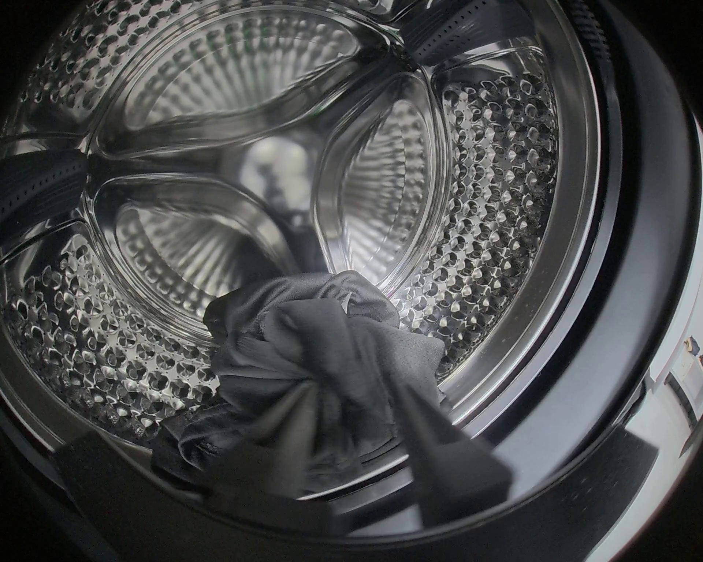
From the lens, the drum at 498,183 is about 168 mm away.
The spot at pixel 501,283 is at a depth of 177 mm.
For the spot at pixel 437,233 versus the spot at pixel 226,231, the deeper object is the spot at pixel 437,233.
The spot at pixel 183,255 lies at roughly 187 mm from the camera.
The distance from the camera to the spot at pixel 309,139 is 167 mm.
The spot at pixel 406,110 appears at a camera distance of 204 mm.
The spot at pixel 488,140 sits 154 mm from the camera.
